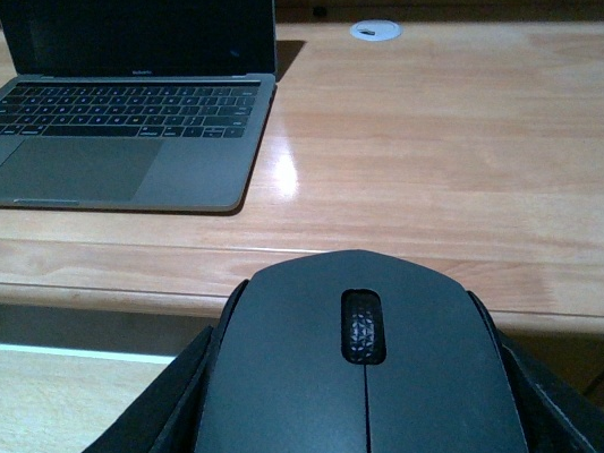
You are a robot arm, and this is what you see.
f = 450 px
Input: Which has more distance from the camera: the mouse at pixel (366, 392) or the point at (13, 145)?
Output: point at (13, 145)
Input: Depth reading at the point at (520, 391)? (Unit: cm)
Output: 8.0
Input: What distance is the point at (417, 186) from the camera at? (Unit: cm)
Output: 35.8
